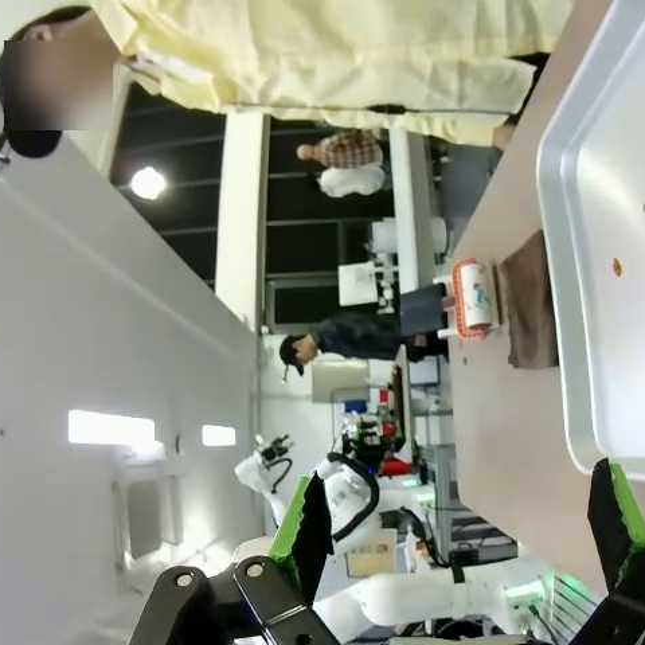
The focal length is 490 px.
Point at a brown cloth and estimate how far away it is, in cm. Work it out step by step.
Location: (524, 274)
Opposite edges: (522, 247), (534, 368)
Size in pixels = sqrt((534 - 522)^2 + (368 - 247)^2) = 122 px
Real size ≈ 15.9 cm
Depth = focal length * real size / size in pixels = 490 * 15.9 / 122 = 63.9 cm
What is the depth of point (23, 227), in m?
1.84
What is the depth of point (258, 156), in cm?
586.3
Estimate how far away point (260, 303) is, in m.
6.00
